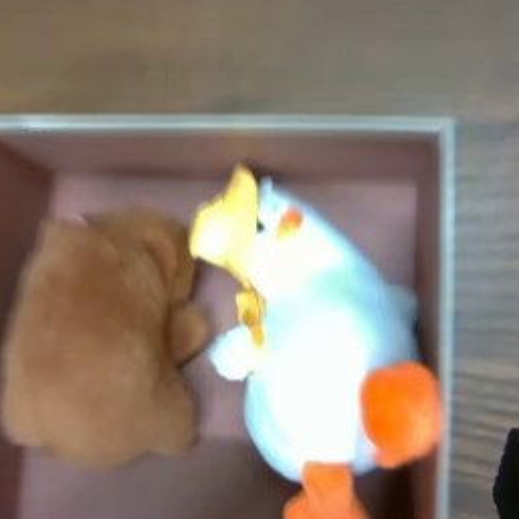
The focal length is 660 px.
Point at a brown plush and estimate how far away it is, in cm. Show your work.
Location: (108, 330)
Edges: (89, 463), (123, 211)
Span in pixels = sqrt((123 - 89)^2 + (463 - 211)^2) = 254 px
True span: about 10.9 cm
Depth = focal length * true span / span in pixels = 660 * 10.9 / 254 = 28.3 cm
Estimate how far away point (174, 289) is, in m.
0.294
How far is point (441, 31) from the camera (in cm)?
33.0
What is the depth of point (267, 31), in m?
0.352
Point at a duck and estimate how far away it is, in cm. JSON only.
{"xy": [318, 350], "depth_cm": 24.9}
